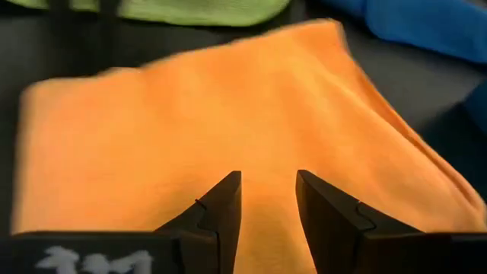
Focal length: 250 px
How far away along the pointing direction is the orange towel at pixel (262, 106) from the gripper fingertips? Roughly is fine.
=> Something like 6cm.
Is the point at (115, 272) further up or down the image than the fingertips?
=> In the image, the point at (115, 272) appears further down.
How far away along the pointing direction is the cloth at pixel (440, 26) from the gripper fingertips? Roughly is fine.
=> Something like 18cm.
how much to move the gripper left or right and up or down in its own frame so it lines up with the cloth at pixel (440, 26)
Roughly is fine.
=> Move 19cm right and 7cm up.
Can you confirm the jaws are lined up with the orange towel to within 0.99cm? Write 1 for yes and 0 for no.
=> 0
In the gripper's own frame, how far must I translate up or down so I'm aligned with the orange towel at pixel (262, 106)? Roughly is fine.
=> You'd move 2cm up.
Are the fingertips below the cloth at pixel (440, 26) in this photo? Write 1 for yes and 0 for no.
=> 1.
